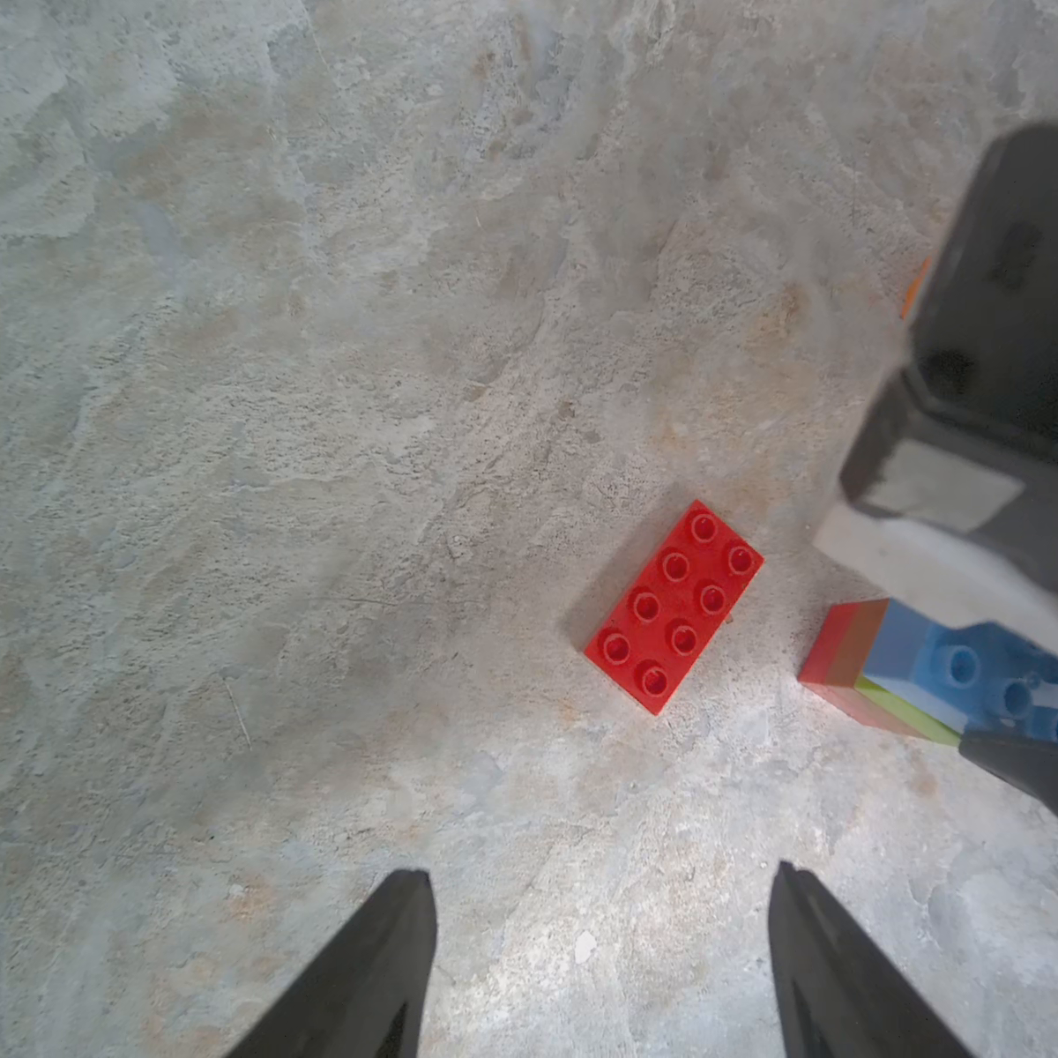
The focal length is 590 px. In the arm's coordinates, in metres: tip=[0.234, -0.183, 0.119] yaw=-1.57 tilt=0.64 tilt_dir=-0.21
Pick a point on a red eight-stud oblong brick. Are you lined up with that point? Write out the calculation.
Red eight-stud oblong brick: pixel (660, 626)
Going straight down, the gripper lands at: (557, 766)
Error right in the picture ≈ 0.032 m
Error up in the picture ≈ 0.043 m
Picture right, in the arm's axes = (cos(yaw), sin(yaw)) = (cos(-1.57), sin(-1.57)) = (0.001, -1.000)
Picture up, in the arm's axes = (-sin(yaw), cos(yaw)) = (1.000, 0.001)
Move = error right * picture right + error up * picture up = 0.032 * (0.001, -1.000) + 0.043 * (1.000, 0.001) = (0.043, -0.032) m
Target = tip + move = (0.234, -0.183) + (0.043, -0.032) = (0.277, -0.215) m
Distance to move = sqrt(0.043^2 + (-0.032)^2) = 0.054 m
Lined up (within 0.02 m)? 0.054 >= 0.02, so no
